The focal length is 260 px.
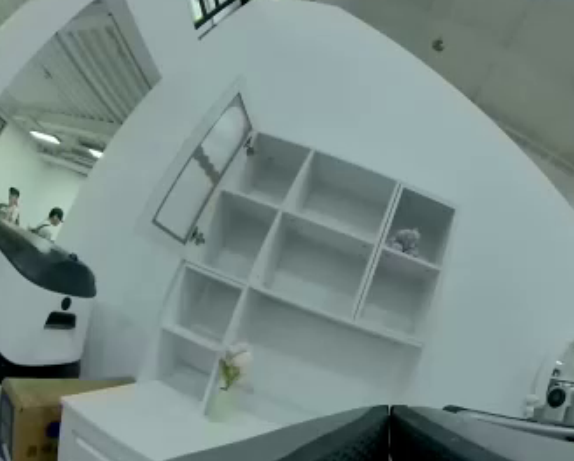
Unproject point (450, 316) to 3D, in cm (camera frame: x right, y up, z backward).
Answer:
(79.0, -41.7, -108.1)

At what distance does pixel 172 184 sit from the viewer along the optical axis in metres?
0.933

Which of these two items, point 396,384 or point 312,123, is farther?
point 312,123

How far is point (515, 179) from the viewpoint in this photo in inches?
52.03

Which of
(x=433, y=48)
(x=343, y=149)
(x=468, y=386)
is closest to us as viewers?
(x=468, y=386)

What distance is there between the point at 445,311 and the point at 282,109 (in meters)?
1.525

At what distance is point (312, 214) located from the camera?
4.544 ft

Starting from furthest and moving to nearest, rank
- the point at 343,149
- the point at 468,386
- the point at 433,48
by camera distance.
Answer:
the point at 433,48, the point at 343,149, the point at 468,386

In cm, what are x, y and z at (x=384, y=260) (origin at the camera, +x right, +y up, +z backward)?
(40.8, -12.2, -107.6)

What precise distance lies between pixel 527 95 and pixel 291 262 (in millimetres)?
4987

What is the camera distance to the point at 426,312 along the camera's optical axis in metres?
0.901

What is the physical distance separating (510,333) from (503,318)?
0.100m

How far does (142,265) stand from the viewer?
1.293m

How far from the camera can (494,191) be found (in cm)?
130.3

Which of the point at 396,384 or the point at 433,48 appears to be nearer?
the point at 396,384

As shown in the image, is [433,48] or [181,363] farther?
[433,48]

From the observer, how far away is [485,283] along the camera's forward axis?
1.106 m

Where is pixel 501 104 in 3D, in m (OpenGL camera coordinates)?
(3.446, 2.433, -3.481)

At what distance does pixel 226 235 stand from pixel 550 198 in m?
2.069

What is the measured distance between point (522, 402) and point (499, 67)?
5004mm

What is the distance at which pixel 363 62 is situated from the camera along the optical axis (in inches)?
71.95

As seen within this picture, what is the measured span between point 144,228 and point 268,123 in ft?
3.450

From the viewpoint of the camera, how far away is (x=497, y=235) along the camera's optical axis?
119.2cm
